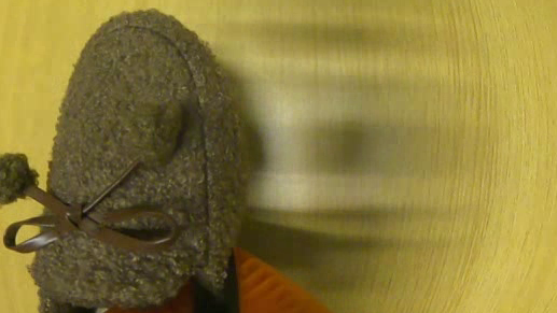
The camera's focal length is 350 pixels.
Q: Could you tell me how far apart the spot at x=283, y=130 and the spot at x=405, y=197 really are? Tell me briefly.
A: Approximately 92 mm.
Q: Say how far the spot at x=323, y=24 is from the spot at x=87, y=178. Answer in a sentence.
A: The distance is about 177 mm.
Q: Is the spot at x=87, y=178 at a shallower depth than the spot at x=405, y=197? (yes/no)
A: yes
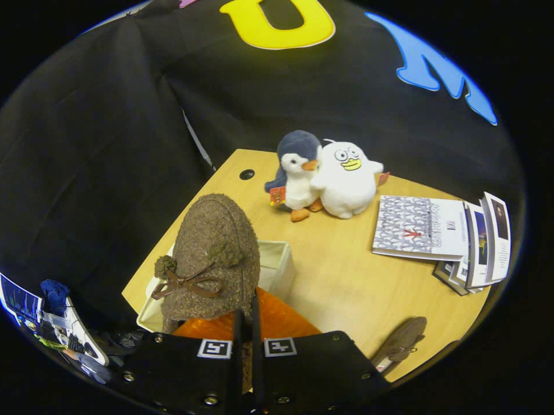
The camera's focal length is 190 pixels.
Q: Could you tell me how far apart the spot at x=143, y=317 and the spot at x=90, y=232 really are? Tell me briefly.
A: Approximately 714 mm.
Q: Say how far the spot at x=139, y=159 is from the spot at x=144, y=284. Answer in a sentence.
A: The distance is about 652 mm.
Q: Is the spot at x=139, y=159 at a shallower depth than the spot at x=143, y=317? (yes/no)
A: no
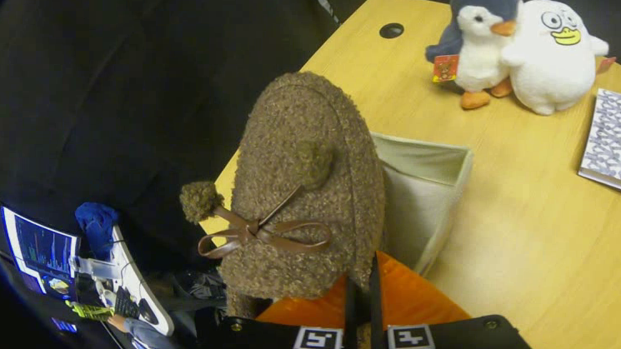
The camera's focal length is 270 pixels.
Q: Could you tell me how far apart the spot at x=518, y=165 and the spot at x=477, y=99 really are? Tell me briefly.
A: Approximately 136 mm.
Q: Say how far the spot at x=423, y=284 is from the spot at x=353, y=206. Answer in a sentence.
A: The distance is about 51 mm.
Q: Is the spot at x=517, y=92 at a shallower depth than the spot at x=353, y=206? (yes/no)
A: no
